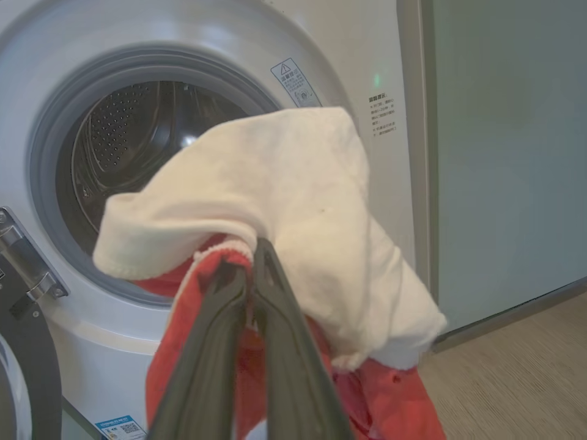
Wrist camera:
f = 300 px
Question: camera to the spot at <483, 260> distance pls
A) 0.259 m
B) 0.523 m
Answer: B) 0.523 m

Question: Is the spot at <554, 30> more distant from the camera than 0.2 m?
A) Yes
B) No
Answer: A) Yes

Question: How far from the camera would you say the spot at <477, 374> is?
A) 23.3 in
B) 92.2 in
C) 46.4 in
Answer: A) 23.3 in

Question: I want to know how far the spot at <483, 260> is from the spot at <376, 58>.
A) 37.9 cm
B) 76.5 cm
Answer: A) 37.9 cm

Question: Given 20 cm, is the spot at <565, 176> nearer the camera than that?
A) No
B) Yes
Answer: A) No

